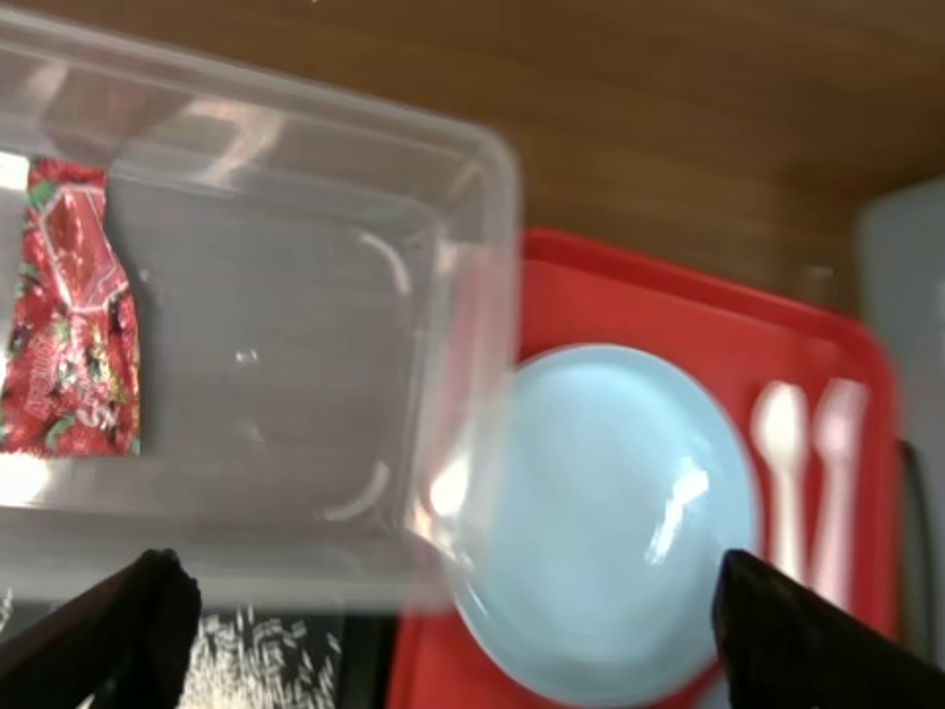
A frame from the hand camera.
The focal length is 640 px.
Measure the red snack wrapper for me, longest side. In inches, please. Digits only.
5.3
